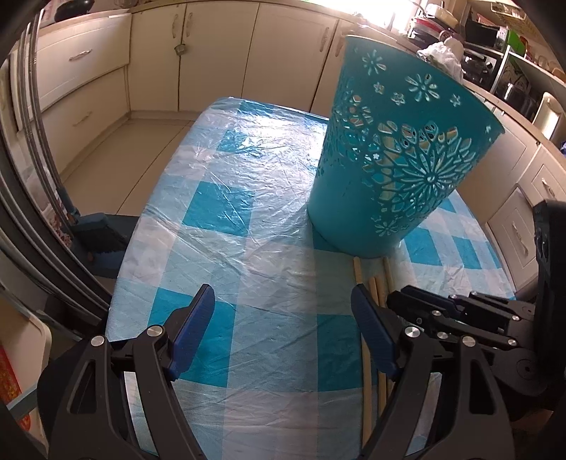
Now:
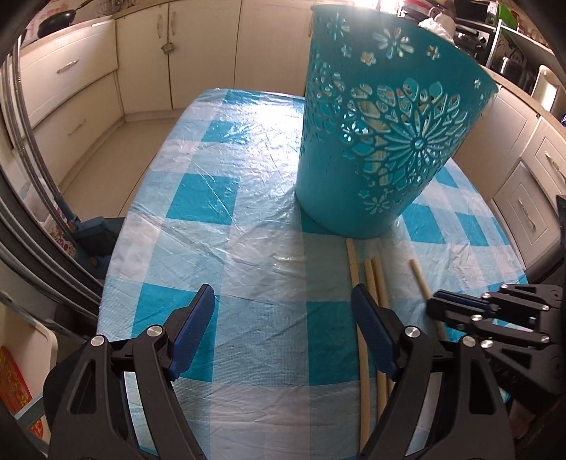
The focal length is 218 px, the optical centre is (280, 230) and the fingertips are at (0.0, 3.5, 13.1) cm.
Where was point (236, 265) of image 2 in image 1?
[252, 277]
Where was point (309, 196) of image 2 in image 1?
[322, 215]
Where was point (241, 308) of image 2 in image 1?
[256, 317]
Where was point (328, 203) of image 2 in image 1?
[340, 223]
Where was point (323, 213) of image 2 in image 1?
[334, 232]
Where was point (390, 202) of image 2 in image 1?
[398, 227]
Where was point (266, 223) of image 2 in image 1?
[281, 238]
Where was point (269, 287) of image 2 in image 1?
[283, 299]
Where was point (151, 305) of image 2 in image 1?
[166, 310]
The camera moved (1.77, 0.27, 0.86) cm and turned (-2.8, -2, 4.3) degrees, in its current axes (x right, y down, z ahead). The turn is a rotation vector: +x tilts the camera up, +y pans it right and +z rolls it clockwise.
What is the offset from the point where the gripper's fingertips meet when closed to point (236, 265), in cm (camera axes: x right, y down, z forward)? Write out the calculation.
Match in image 1: (252, 277)
Lens distortion: small
Corrected for the turn = (252, 277) rotated by (2.8, 2, -4.3) degrees = (263, 267)
Disparity in x = 263 - 236 = 27 px
Pixels from centre = 263 - 280 = -17 px
Depth = (focal length · move right - pixels from centre · move ahead) / disparity = (218 · 1.77 - (-17) · 0.86) / 27 = (385.86 - (-14.62)) / 27 = 400.48 / 27 = 14.8 cm
Right of the camera = (x - centre x) · depth / focal length = (236 - 280) · 14.8 / 218 = -3.0 cm
Down from the camera = (y - centre y) · depth / focal length = (265 - 230) · 14.8 / 218 = 2.4 cm
Offset = (right, down, depth) - fingertips = (-3.0, 2.4, 14.8) - (0.0, 3.5, 13.1) = (-3.0, -1.1, 1.7) cm
Between the fingers? no
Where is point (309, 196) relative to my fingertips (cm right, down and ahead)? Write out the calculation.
Match in image 1: (322, 215)
Lens distortion: small
Corrected for the turn = (322, 215) rotated by (2.8, 2, -4.3) degrees = (329, 201)
Disparity in x = 329 - 309 = 20 px
Pixels from centre = 329 - 280 = 49 px
Depth = (focal length · move right - pixels from centre · move ahead) / disparity = (218 · 1.77 - 49 · 0.86) / 20 = (385.86 - 42.14) / 20 = 343.72 / 20 = 17.2 cm
Right of the camera = (x - centre x) · depth / focal length = (309 - 280) · 17.2 / 218 = 2.3 cm
Down from the camera = (y - centre y) · depth / focal length = (196 - 230) · 17.2 / 218 = -2.7 cm
Offset = (right, down, depth) - fingertips = (2.3, -2.7, 17.2) - (0.0, 3.5, 13.1) = (2.3, -6.2, 4.1) cm
Between the fingers? no
